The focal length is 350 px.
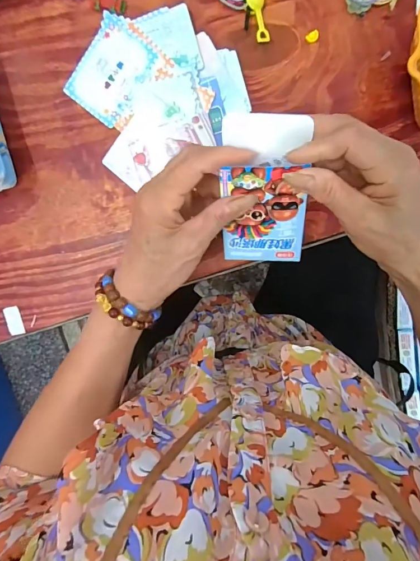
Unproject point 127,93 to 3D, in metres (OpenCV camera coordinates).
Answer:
(-0.083, -0.190, 0.357)

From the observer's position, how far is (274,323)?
424mm

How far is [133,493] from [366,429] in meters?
0.14

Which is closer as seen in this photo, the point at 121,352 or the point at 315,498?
the point at 315,498

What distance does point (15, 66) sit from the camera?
0.36m

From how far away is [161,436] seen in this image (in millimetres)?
229

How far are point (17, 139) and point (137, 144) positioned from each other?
0.422 feet

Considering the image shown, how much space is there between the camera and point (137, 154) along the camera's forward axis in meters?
0.36

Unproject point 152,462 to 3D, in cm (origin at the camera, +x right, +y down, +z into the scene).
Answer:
(-3.3, 10.4, 20.5)

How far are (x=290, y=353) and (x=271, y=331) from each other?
0.14m

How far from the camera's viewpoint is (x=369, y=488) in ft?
0.59

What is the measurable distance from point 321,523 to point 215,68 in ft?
1.25

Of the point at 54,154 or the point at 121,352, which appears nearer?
the point at 121,352

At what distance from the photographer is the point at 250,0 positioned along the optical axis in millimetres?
331

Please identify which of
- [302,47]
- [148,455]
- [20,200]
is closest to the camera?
[148,455]

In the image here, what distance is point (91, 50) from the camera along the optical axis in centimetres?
35.3

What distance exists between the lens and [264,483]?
7.90 inches

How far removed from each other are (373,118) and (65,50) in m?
0.33

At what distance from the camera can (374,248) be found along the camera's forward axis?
0.819 ft

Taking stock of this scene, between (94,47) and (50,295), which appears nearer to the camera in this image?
(94,47)

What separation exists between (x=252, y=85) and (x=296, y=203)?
0.547 ft

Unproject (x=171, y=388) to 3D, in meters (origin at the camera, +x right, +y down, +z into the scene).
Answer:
(-0.031, 0.089, 0.293)

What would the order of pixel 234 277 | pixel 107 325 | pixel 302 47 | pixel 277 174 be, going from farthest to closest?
pixel 234 277
pixel 302 47
pixel 107 325
pixel 277 174
